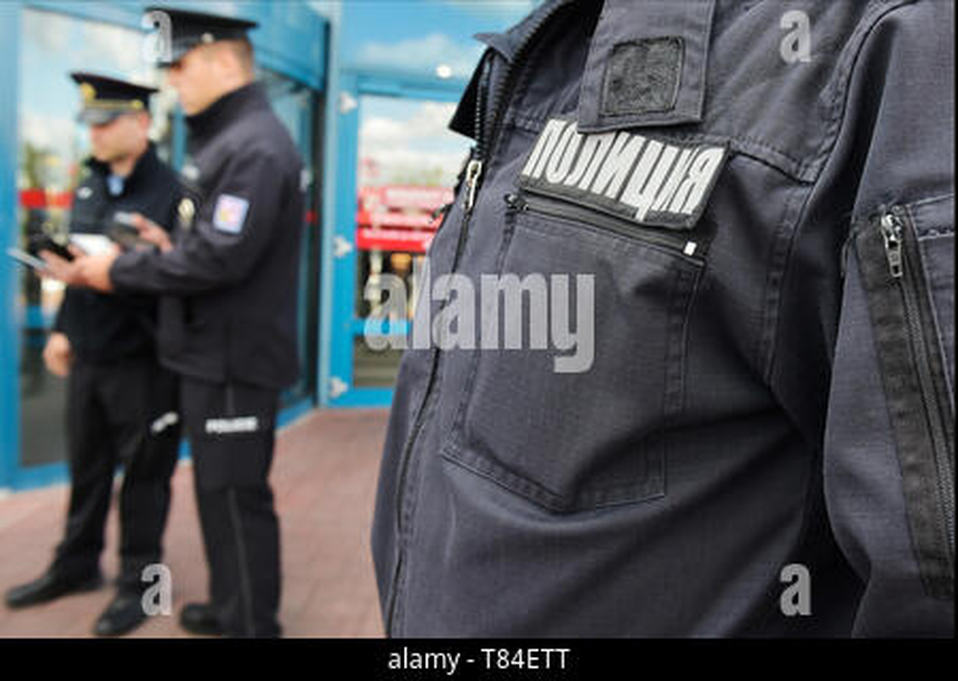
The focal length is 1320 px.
Tell me how far into the scene the surface at <486, 433> sits, measured from the camera.
=> 2.21 m
Find the real distance, not the image one, between the dark uniform trousers at <237, 501> and the police officer in dark uniform at <228, 309>.
=> 0.57 m
I need to know which is nearer the camera, the surface at <609, 571> or the police officer in dark uniform at <228, 309>.
=> The surface at <609, 571>
Which one is less deep in the scene, the dark uniform trousers at <237, 501> or the surface at <918, 539>?
=> The surface at <918, 539>
I'm wondering how far the surface at <147, 237> is from the surface at <918, 539>.
=> 2.80 m
